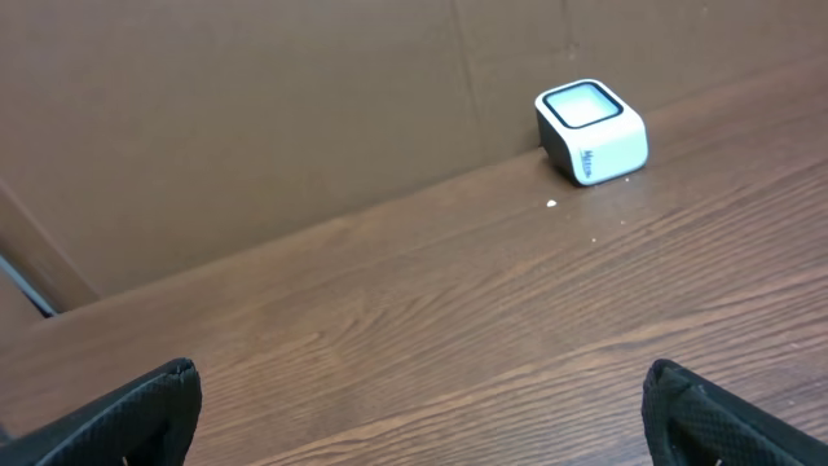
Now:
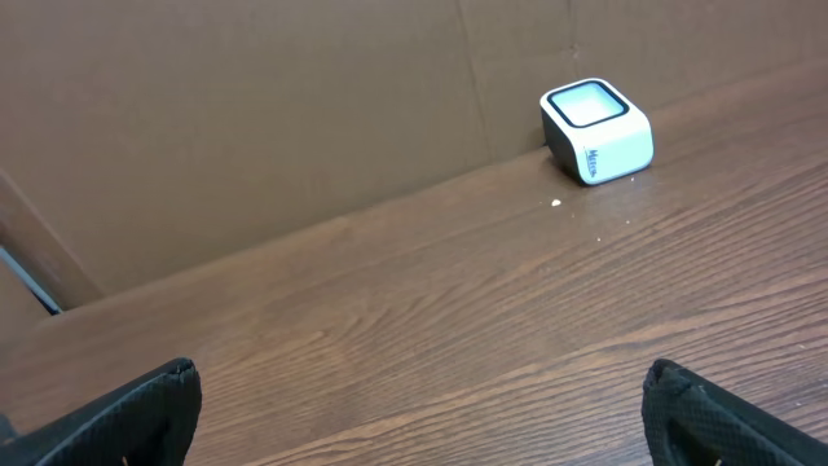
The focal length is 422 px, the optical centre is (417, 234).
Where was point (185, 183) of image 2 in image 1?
[180, 184]
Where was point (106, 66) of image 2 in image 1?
[100, 68]
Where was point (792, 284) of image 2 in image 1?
[785, 283]
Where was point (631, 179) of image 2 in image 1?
[626, 179]
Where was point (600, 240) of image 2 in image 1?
[596, 240]
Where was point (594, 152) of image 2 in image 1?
[589, 152]
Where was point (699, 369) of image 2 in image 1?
[694, 369]
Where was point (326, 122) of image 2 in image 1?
[322, 123]
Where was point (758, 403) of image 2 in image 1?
[754, 402]
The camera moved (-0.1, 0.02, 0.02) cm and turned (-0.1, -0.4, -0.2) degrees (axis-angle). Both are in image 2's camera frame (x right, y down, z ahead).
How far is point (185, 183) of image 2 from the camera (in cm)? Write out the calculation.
Same point in image 1: (180, 184)
Lens distortion: small
With the camera's turn undone = (180, 184) rotated by (0.1, 0.4, 0.2) degrees = (184, 183)
Parallax in x = 184 − 185 = -1 px, too small to triangulate
Estimated depth ≈ 60.0 cm
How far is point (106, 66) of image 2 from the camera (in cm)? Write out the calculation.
Same point in image 1: (100, 68)
Lens distortion: small
With the camera's turn undone = (100, 68) rotated by (0.1, 0.4, 0.2) degrees = (105, 67)
Parallax in x = 105 − 106 = -1 px, too small to triangulate
Estimated depth ≈ 51.9 cm
